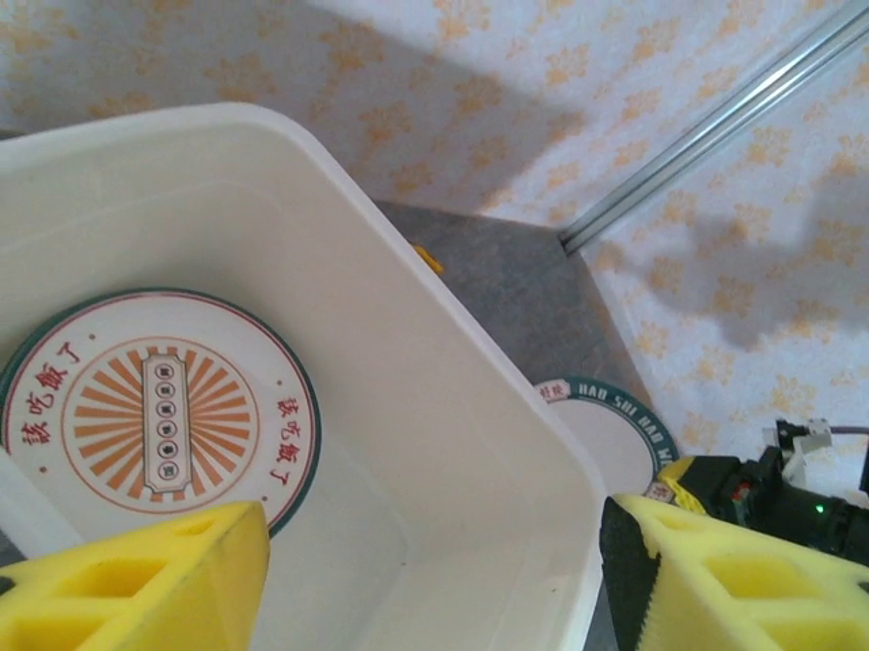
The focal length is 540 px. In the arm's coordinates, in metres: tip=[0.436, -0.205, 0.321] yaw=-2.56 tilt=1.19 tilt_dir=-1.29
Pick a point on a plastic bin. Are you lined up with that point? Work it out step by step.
Plastic bin: at (441, 535)
Where the gripper would land, going straight down: (125, 650)
Offset right in the image ≈ 0.194 m
Offset up in the image ≈ 0.087 m
Image right, in the arm's axes = (cos(yaw), sin(yaw)) = (cos(-2.56), sin(-2.56)) = (-0.836, -0.549)
Image up, in the arm's axes = (-sin(yaw), cos(yaw)) = (0.549, -0.836)
Move = offset right · image right + offset up · image up = 0.194 · (-0.836, -0.549) + 0.087 · (0.549, -0.836) = (-0.114, -0.179) m
Goal = tip + move = (0.436, -0.205) + (-0.114, -0.179) = (0.322, -0.384) m
Distance to move = √((-0.114)² + (-0.179)²) = 0.212 m
Lined up (within 0.02 m)? 0.212 ≥ 0.02, so no
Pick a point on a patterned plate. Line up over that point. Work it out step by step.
Patterned plate: at (155, 403)
Where the gripper would land, going straight down: (125, 650)
Offset right in the image ≈ -0.025 m (as if seen from straight overhead; perspective puts the point's pixel right of the landing spot)
Offset up in the image ≈ 0.130 m
Image right, in the arm's axes = (cos(yaw), sin(yaw)) = (cos(-2.56), sin(-2.56)) = (-0.836, -0.549)
Image up, in the arm's axes = (-sin(yaw), cos(yaw)) = (0.549, -0.836)
Move = offset right · image right + offset up · image up = -0.025 · (-0.836, -0.549) + 0.130 · (0.549, -0.836) = (0.092, -0.095) m
Goal = tip + move = (0.436, -0.205) + (0.092, -0.095) = (0.528, -0.300) m
Distance to move = √(0.092² + (-0.095)²) = 0.132 m
Lined up before moving (within 0.02 m)? 0.132 ≥ 0.02, so no
